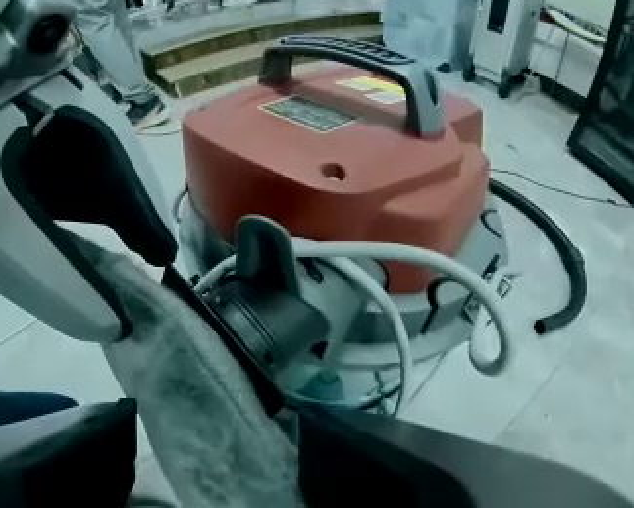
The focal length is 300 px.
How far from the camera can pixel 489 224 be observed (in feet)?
0.851

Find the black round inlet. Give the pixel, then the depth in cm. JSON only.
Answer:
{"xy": [260, 306], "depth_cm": 13.8}

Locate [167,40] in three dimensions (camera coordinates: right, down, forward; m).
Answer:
(-0.859, -1.418, 1.502)

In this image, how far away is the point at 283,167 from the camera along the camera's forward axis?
14.0cm

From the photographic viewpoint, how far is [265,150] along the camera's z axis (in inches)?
5.91

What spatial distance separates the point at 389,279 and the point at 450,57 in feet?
6.331

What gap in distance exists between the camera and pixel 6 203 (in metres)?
0.059

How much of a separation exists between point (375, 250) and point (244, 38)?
1999 mm

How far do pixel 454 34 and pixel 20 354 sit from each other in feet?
7.531

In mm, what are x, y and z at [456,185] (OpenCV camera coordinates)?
(84, -40, 179)

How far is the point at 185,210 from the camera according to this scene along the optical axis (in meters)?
0.231

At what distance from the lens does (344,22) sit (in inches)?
75.52

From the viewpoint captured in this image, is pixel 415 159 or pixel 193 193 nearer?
pixel 415 159

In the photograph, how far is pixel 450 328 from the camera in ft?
0.725

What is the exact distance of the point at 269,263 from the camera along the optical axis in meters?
0.138

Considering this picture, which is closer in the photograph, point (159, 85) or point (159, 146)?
point (159, 146)

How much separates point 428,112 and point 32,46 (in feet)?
0.639

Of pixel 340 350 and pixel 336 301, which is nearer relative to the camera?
pixel 336 301

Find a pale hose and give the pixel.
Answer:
(483, 295)

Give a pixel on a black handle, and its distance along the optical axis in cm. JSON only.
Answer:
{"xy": [362, 51], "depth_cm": 16.8}
